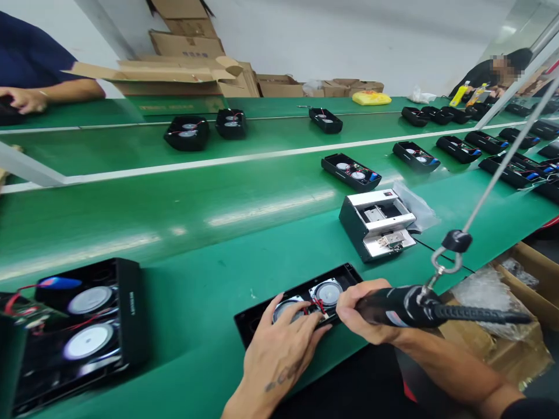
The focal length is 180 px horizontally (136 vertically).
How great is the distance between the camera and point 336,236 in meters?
0.49

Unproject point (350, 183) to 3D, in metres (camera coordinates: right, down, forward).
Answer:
(0.228, -0.119, 0.585)

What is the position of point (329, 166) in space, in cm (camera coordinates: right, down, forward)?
(16.8, -20.6, 63.8)

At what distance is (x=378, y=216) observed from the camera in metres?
0.37

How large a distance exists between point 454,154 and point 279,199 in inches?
35.40

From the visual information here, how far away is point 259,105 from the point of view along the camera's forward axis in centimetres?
117.4

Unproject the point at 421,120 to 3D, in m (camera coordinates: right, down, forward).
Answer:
(0.832, -0.743, 0.903)

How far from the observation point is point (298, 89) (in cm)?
241.3

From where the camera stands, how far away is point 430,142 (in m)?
0.77

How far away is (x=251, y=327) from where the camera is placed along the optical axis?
1.070ft

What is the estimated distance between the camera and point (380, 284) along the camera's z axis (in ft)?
0.60

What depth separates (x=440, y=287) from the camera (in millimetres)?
339

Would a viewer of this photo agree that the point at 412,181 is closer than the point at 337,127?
Yes

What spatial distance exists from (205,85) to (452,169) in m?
1.22

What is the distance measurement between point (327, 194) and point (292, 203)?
12.1 cm

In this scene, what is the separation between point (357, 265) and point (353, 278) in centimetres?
8.5

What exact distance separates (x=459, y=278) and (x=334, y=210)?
16.43 inches

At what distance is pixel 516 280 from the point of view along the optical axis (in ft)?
1.72

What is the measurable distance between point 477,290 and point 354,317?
902mm
